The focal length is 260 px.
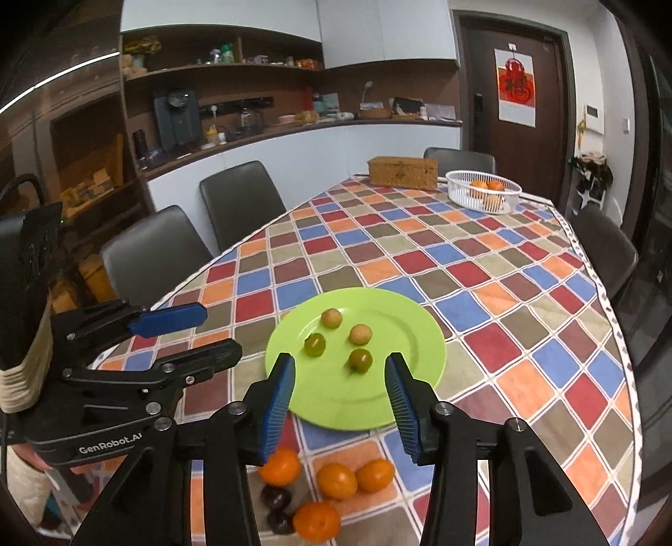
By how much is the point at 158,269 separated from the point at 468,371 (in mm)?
921

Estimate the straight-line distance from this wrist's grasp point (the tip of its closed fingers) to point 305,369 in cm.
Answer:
18.9

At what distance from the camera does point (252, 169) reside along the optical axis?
3.567ft

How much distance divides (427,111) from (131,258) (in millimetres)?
2092

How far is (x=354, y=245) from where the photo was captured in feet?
1.80

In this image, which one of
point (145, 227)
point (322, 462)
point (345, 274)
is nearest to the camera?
point (322, 462)

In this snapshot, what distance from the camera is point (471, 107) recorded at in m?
1.51

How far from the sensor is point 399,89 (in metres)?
1.60

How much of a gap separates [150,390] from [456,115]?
2215 mm

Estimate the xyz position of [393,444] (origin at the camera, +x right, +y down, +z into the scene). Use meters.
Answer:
(0.053, 0.154, 0.221)

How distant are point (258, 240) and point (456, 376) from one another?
1.791ft

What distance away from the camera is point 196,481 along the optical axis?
0.19 m

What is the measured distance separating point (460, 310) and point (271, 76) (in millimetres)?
2122

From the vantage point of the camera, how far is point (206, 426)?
6.6cm

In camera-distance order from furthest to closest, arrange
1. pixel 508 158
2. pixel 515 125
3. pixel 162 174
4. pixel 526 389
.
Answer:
pixel 508 158
pixel 515 125
pixel 162 174
pixel 526 389

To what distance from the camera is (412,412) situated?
76mm

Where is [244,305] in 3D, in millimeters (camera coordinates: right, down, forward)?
(-165, 26, 425)

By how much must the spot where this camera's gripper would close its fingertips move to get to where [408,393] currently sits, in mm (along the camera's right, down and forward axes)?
(23, 1, -43)

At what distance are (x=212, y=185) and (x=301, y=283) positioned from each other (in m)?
0.81

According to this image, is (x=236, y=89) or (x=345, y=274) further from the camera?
(x=236, y=89)

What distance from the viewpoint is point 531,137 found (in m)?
1.43

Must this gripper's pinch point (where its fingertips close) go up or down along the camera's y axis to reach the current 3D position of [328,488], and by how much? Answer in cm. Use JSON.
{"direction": "down", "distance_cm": 13.2}

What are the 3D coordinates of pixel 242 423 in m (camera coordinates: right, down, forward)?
(-0.031, 0.042, 0.069)

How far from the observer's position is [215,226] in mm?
967

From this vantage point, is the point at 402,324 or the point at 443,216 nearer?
the point at 402,324

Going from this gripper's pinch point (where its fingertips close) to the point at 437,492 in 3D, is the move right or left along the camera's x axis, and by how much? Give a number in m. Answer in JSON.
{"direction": "right", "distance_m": 0.022}
